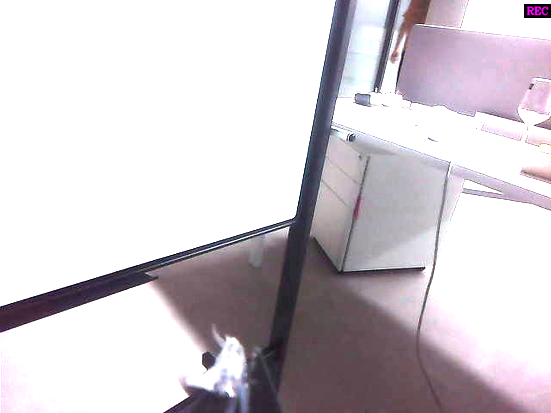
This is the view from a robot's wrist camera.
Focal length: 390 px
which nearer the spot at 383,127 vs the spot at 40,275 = the spot at 40,275
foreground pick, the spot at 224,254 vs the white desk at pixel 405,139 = the white desk at pixel 405,139
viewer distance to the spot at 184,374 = 1.2 m
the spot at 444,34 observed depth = 1.6 m
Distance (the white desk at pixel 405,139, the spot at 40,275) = 1.0 m
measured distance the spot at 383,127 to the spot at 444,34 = 0.6 m
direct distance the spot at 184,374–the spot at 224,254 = 0.7 m
